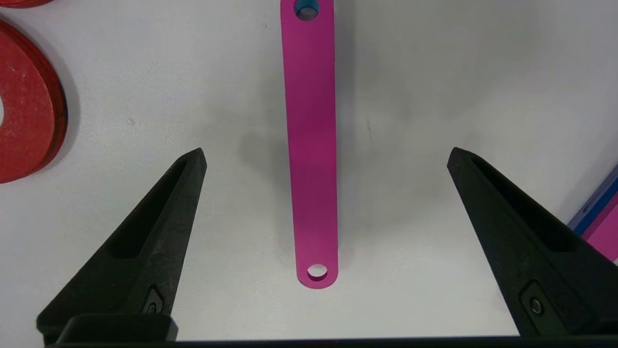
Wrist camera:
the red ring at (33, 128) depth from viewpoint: 130 mm
